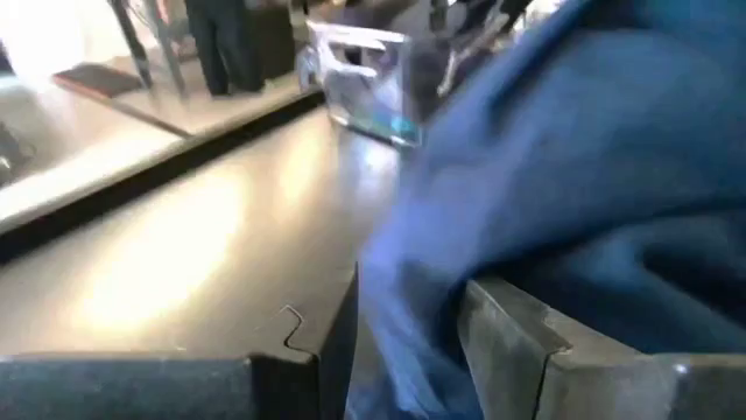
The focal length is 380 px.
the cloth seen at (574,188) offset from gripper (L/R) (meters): right 0.044
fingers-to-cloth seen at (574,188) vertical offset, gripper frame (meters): up 0.027
